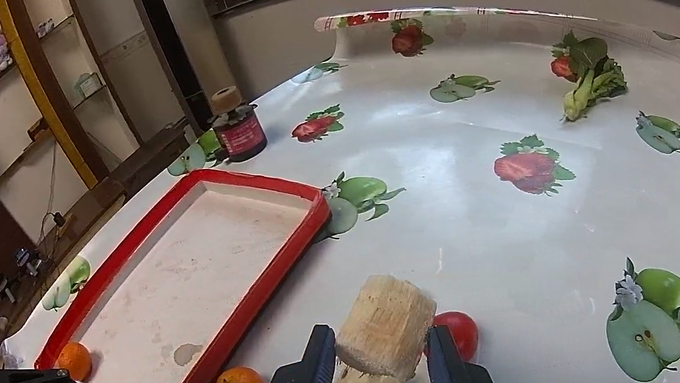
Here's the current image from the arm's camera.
**Could you tell me whether the cut block seen at 380,337 would fit into a gap 4 cm wide?
Options: No | Yes**
Yes

**From where this photo was taken, how far away is the small red tomato seen at 464,332?
Options: 81.9 cm | 30.5 cm | 50.0 cm | 18.6 cm**
18.6 cm

**Depth estimate for the cut block seen at 380,337, please.
Options: 11.2 cm | 20.4 cm | 3.4 cm | 6.2 cm**
11.2 cm

